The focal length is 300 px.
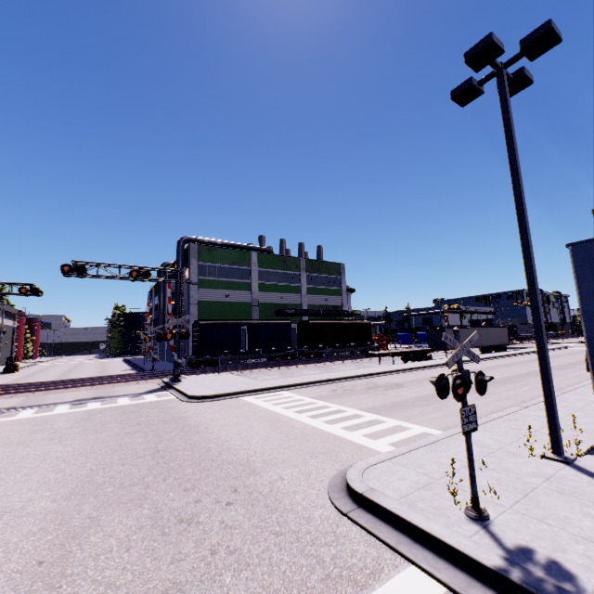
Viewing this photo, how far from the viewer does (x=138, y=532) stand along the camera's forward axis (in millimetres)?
5086

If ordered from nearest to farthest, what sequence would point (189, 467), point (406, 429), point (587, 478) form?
point (587, 478) < point (189, 467) < point (406, 429)

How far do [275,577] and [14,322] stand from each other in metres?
78.7

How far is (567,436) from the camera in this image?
316 inches

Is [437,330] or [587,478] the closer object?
[587,478]

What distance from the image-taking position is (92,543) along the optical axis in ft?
15.9

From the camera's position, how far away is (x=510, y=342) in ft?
212

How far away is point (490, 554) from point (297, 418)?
28.2 ft

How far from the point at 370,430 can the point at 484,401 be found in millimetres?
6973

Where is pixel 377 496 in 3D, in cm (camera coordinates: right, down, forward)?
(146, 361, 539)

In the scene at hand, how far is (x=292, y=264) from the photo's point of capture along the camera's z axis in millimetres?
44250

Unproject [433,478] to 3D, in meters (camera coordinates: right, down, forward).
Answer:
(2.77, 3.67, 6.01)

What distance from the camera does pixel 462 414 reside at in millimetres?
4758

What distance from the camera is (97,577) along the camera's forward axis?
4121 mm

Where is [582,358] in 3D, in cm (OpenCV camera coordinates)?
(2884, 624, 3002)

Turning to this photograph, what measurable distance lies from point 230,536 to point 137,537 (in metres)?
1.56

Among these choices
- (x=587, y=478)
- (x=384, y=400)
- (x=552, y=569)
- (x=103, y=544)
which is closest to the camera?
(x=552, y=569)

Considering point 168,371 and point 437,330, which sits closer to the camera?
point 168,371

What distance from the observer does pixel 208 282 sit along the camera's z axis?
121ft

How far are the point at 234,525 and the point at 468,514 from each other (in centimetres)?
384

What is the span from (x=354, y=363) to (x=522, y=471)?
28.1m

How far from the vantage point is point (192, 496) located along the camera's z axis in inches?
245

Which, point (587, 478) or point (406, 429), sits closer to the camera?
point (587, 478)
